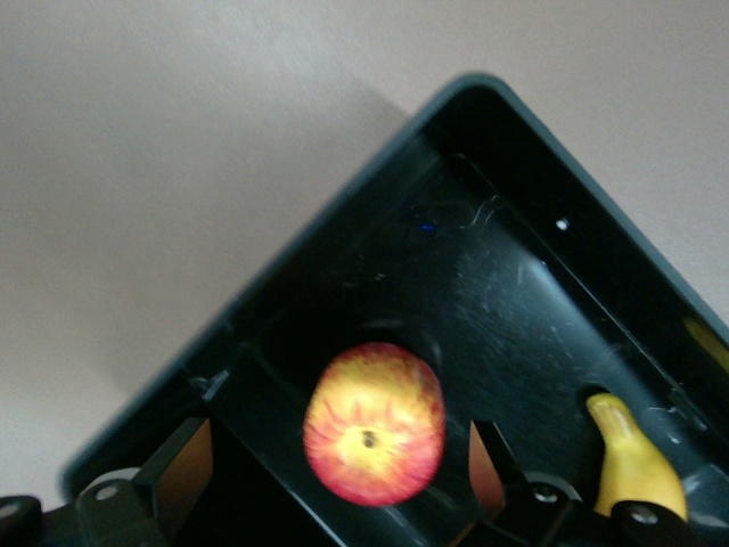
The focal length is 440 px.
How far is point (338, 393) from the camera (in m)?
0.201
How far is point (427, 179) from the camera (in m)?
0.241
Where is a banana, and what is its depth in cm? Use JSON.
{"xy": [639, 473], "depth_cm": 22.3}
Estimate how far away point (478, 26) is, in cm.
22.8
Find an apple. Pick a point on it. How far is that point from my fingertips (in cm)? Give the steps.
Where the fingertips would meet: at (340, 445), depth ≈ 16.4 cm
Apple: at (376, 413), depth ≈ 19.3 cm
Ahead = object depth − fingertip depth = 19.3 − 16.4 = 2.9 cm
Right of the fingertips ≈ 1.4 cm
Down from the fingertips ≈ -0.3 cm
Straight-line distance = √(ahead² + right² + down²) = √(2.9² + 1.4² + (-0.3)²) = 3.2 cm
